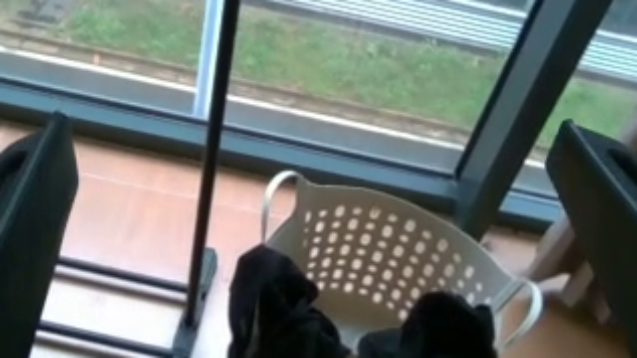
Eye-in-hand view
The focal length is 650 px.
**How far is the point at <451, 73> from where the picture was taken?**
Approximately 5 feet.

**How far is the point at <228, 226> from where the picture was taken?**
Approximately 5 feet.

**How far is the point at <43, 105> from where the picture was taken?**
Approximately 5 feet.

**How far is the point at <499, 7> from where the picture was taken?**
Approximately 5 feet.

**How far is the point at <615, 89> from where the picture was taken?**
Approximately 5 feet.

